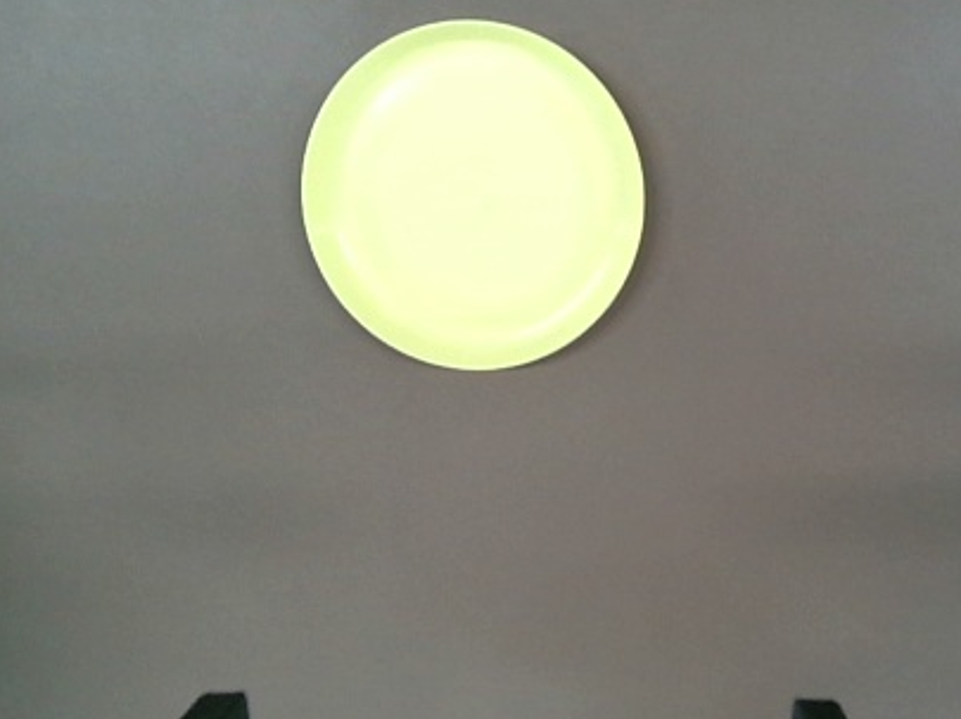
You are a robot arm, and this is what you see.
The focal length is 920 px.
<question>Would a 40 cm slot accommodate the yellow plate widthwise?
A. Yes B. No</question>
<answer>A</answer>
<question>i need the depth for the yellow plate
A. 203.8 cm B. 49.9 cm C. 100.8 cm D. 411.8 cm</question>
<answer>B</answer>
